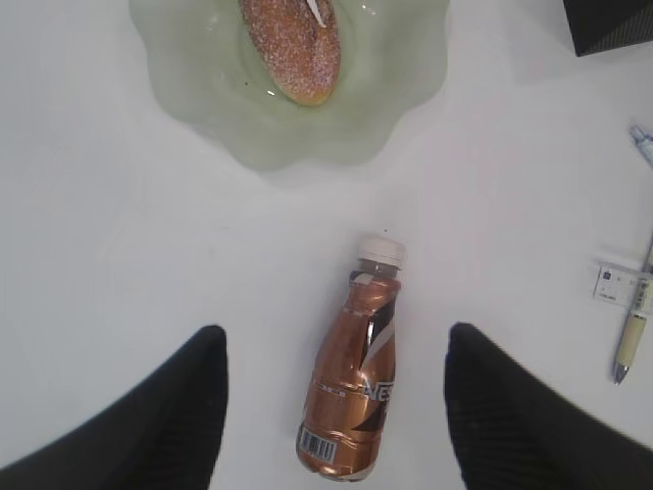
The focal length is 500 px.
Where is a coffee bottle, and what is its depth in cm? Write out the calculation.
Position in the image: (352, 383)
Edges: (319, 350), (395, 367)
Size in the image = sqrt((395 - 319)^2 + (367 - 350)^2) = 78 px
Physical size ≈ 5.4 cm
Depth = focal length * physical size / size in the image = 500 * 5.4 / 78 = 34.6 cm
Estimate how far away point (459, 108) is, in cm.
39.7
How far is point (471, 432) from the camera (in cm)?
10.2
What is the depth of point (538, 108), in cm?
39.8
